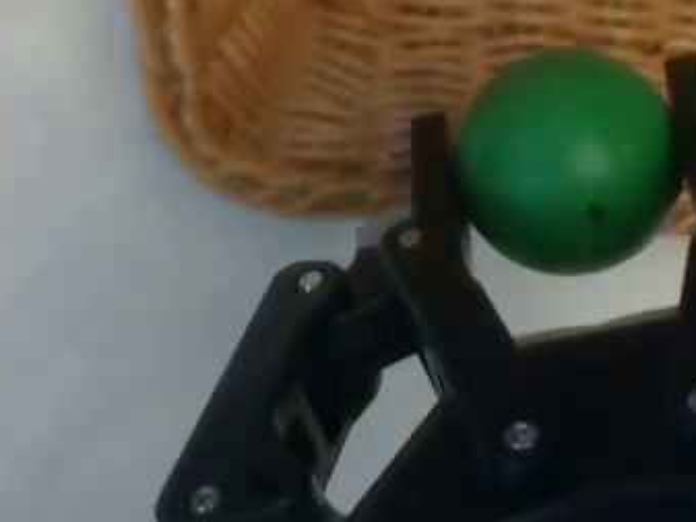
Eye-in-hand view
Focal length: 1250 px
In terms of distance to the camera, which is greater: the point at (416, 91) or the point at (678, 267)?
the point at (678, 267)
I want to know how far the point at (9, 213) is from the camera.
approx. 0.381 m
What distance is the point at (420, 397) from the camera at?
approx. 0.407 m
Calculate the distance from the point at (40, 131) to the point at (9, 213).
approx. 0.029 m
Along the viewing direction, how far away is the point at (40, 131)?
approx. 0.367 m
